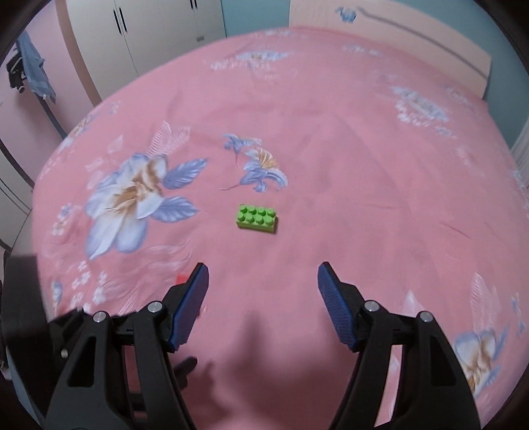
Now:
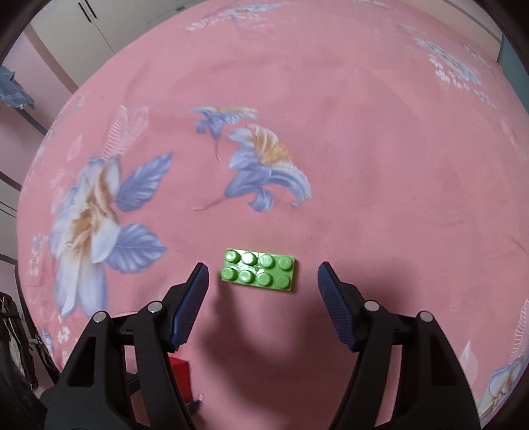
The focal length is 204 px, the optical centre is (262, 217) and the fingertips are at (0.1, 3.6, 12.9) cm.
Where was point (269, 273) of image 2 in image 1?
[262, 216]
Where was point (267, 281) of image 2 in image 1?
[260, 219]
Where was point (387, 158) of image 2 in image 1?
[337, 170]
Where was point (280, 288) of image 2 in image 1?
[267, 224]
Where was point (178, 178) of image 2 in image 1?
[211, 172]
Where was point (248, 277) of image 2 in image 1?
[251, 217]
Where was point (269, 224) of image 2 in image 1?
[263, 198]
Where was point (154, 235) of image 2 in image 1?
[191, 203]
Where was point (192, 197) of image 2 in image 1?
[220, 183]
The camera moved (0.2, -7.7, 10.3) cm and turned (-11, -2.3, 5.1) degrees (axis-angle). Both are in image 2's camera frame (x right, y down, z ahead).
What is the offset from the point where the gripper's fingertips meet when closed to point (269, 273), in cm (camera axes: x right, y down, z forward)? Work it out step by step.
Same point in image 1: (262, 216)
Lens distortion: small
Corrected for the turn = (262, 216) rotated by (11, 2.3, -5.1) degrees = (268, 176)
Disparity in y = 176 - 273 = -97 px
Pixels from centre = 176 - 217 = -41 px
Depth = (focal length × move down - pixels from centre × move ahead) / disparity = (204 × (-7.7) - (-41) × 10.3) / (-97) = (-1570.8 - (-422.3)) / (-97) = -1148.5 / (-97) = 11.8 cm
Right of the camera = (x - centre x) × depth / focal length = (269 - 262) × 11.8 / 204 = 0.4 cm
Down from the camera = (y - centre y) × depth / focal length = (273 - 217) × 11.8 / 204 = 3.2 cm
From the fingertips = (right, down, depth) - fingertips = (0.4, 3.2, 11.8) - (0.1, 3.6, 12.9) = (0.3, -0.4, -1.1) cm
Between the fingers? yes
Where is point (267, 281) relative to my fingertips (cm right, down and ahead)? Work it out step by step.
Same point in image 1: (260, 219)
Lens distortion: small
Corrected for the turn = (260, 219) rotated by (11, 2.3, -5.1) degrees = (267, 179)
Disparity in y = 179 - 281 = -102 px
Pixels from centre = 179 - 217 = -38 px
Depth = (focal length × move down - pixels from centre × move ahead) / disparity = (204 × (-7.7) - (-38) × 10.3) / (-102) = (-1570.8 - (-391.4)) / (-102) = -1179.4 / (-102) = 11.6 cm
Right of the camera ≈ 0.3 cm
Down from the camera ≈ 3.8 cm
From the fingertips = (right, down, depth) - fingertips = (0.3, 3.8, 11.6) - (0.1, 3.6, 12.9) = (0.2, 0.2, -1.3) cm
Between the fingers? yes
